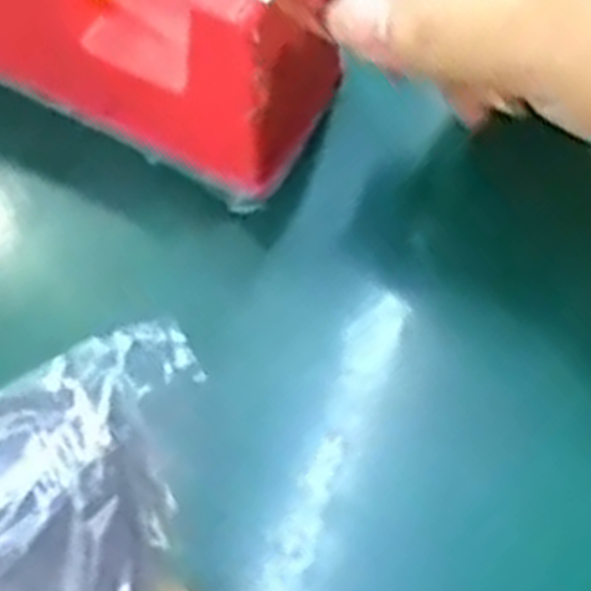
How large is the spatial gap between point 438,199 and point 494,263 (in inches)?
0.95

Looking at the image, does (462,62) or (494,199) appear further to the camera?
(494,199)

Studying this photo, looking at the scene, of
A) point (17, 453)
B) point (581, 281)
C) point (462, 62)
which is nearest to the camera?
point (17, 453)

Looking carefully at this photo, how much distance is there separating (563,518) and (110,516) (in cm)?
17.4

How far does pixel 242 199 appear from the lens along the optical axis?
0.376m

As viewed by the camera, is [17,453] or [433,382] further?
[433,382]

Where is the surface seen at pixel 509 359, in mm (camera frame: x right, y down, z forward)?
(61, 18, 377)

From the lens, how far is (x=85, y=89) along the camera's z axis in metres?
0.376

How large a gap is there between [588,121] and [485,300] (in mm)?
84

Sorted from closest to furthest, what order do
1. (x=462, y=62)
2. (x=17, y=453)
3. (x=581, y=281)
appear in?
1. (x=17, y=453)
2. (x=462, y=62)
3. (x=581, y=281)

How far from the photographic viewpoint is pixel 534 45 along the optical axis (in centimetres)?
30.5

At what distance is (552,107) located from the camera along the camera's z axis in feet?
1.021

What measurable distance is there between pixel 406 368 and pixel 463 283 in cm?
3.0

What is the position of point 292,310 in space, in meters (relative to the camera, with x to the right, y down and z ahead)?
(-0.001, 0.004, 0.384)

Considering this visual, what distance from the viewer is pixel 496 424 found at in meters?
0.379

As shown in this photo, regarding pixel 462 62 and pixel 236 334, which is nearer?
pixel 462 62

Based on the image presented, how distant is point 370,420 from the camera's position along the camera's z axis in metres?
0.383

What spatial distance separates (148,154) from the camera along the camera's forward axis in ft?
1.246

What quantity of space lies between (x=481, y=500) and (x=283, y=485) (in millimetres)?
57

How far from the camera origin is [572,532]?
37.3 cm

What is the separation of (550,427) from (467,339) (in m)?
0.034

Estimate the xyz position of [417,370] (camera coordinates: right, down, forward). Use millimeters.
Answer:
(35, 22, 384)

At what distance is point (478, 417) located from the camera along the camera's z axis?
14.96 inches
